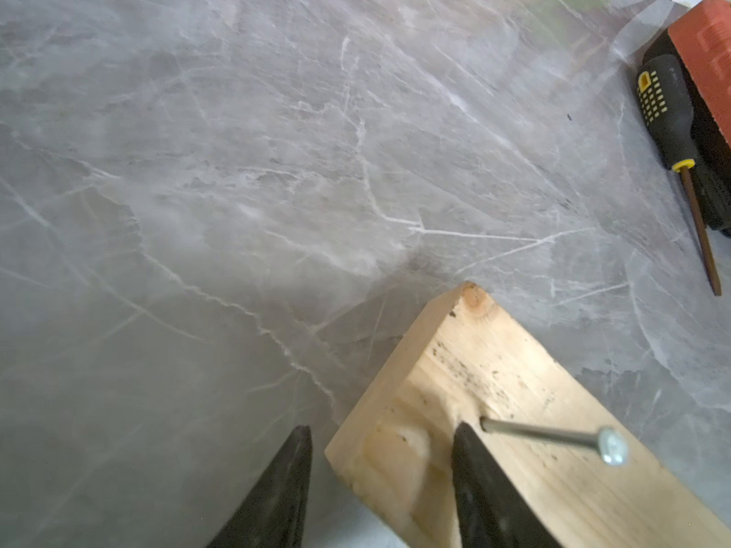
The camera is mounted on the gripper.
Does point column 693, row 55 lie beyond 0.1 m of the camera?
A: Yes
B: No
A

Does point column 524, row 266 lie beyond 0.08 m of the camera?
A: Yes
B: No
A

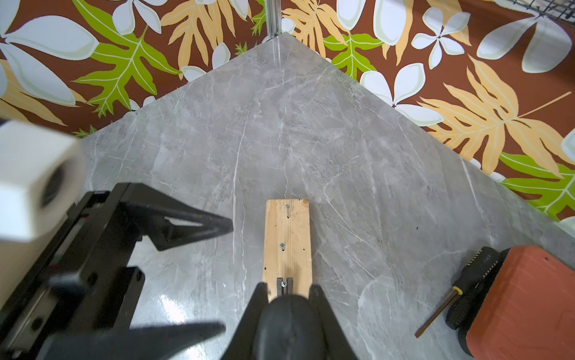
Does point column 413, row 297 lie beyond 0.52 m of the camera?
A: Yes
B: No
B

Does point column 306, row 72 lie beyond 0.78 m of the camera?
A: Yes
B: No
B

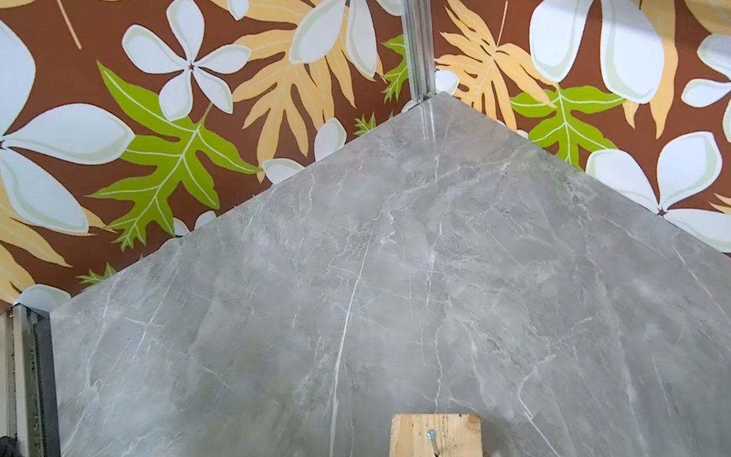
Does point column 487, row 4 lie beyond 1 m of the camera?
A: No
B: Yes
A

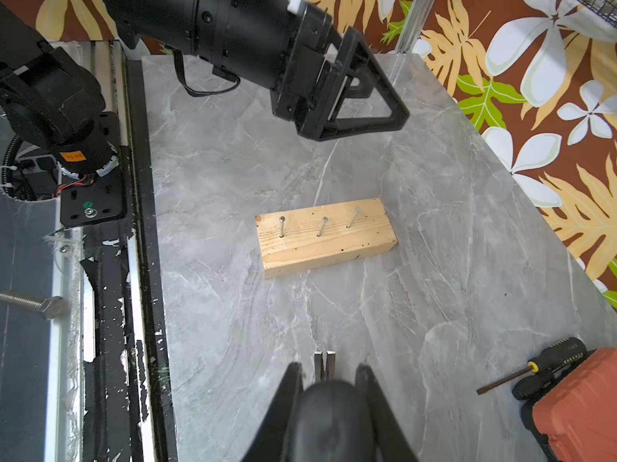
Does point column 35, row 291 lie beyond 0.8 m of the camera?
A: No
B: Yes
A

